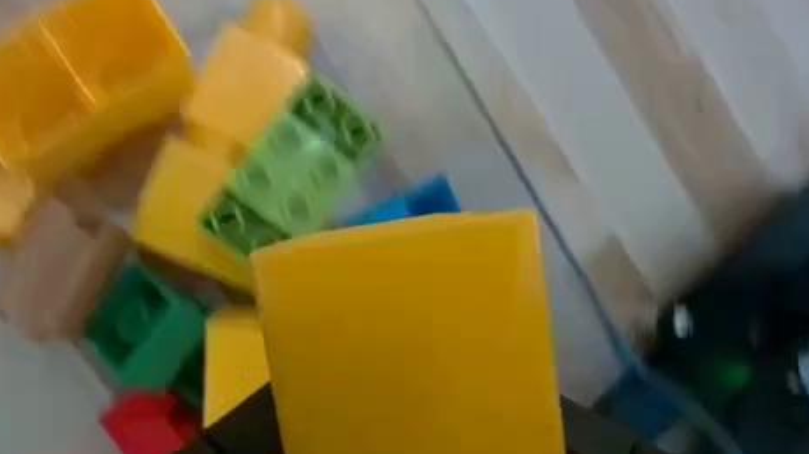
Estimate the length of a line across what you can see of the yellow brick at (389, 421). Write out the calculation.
True size ≈ 3.3 cm
Opposite edges: (282, 435), (559, 399)
Size in pixels = √((559 - 282)² + (435 - 399)²) = 279 px
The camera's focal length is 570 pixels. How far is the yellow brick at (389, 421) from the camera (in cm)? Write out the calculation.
Distance from the camera = focal length × true size / size in pixels = 570 × 3.3 / 279 = 6.7 cm
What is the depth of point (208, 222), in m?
0.18
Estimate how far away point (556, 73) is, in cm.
26.3
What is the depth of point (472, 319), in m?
0.07
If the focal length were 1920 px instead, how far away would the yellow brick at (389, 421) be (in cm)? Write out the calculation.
Distance from the camera = focal length × true size / size in pixels = 1920 × 3.3 / 279 = 22.7 cm
